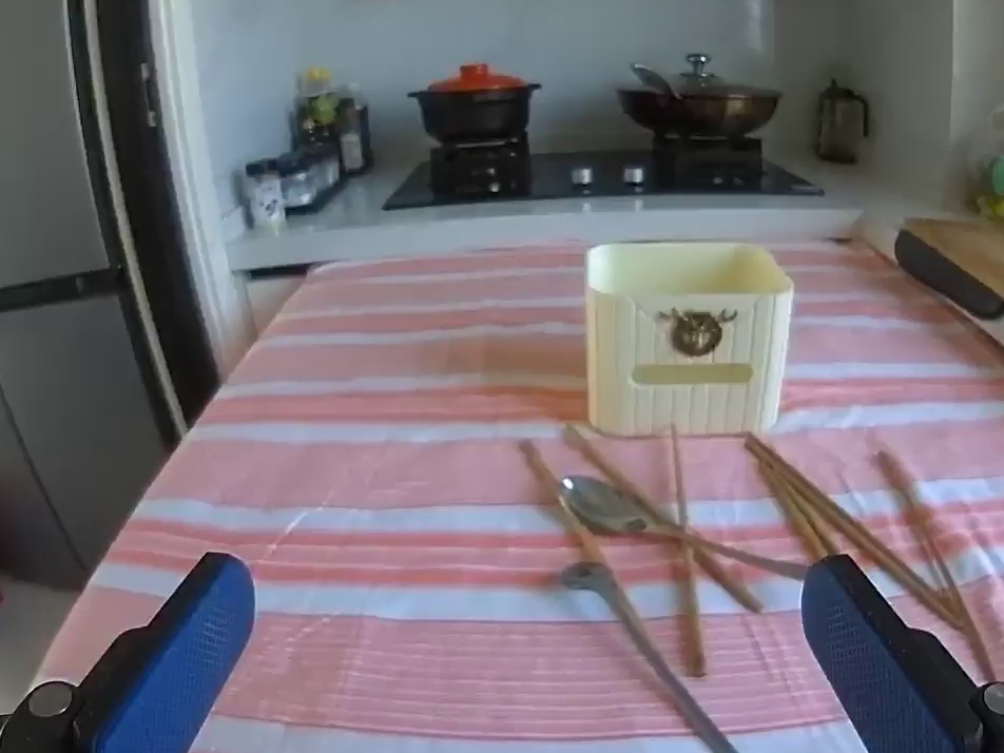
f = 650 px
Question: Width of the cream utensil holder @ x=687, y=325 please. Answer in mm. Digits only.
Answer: 156

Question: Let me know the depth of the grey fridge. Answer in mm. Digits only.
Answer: 995

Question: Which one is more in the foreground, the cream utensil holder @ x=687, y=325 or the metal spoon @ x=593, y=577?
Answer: metal spoon

